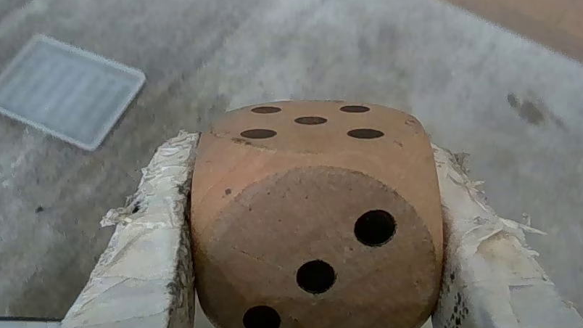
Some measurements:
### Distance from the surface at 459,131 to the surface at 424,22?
254mm

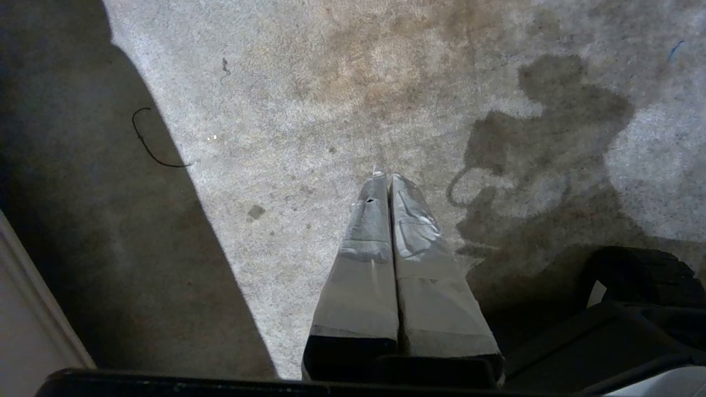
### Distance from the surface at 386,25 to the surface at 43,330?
504mm

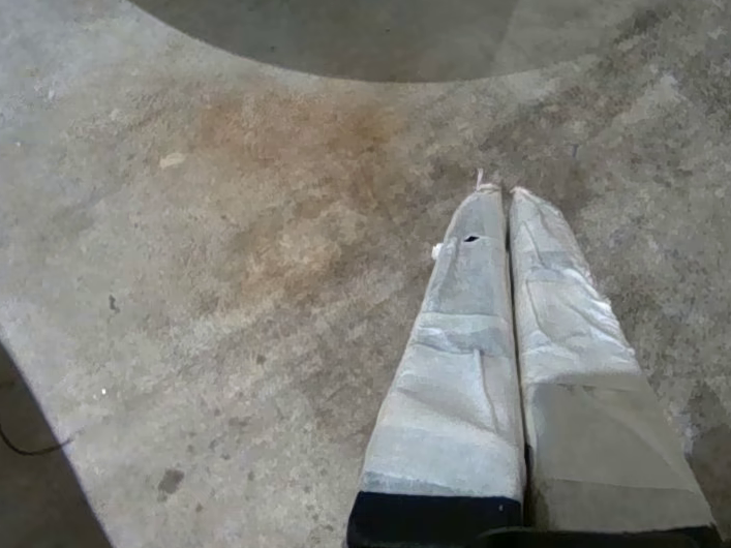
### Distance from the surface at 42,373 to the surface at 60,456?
85mm

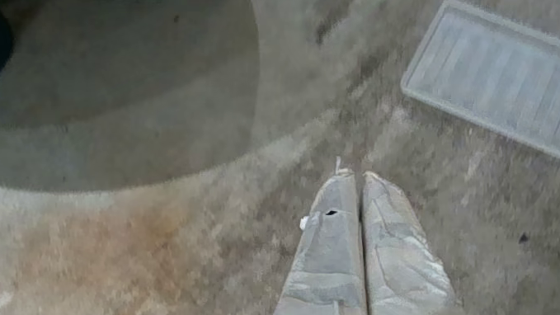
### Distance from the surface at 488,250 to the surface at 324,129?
277mm

